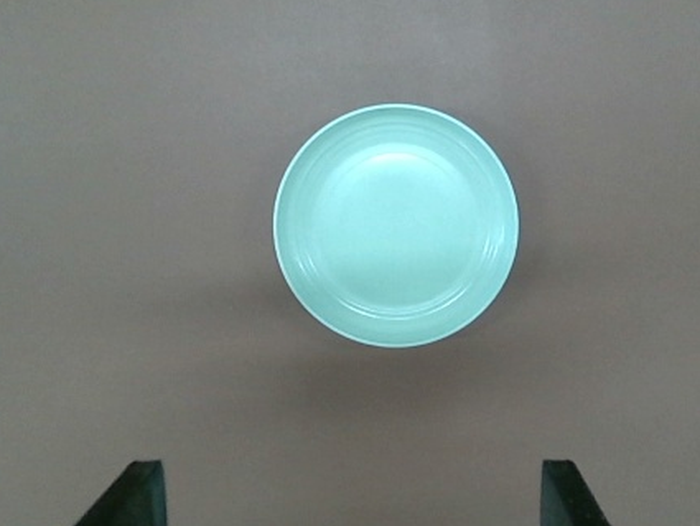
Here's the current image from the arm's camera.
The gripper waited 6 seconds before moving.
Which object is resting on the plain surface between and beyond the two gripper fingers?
A round plate
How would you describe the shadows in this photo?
The shadows are soft and blurry rather than sharp-edged.
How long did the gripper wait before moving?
The gripper waited 6 seconds.
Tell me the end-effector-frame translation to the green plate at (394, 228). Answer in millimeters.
9 right; 34 up; 372 forward
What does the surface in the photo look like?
It is a plain, smooth, greyish-brown surface.
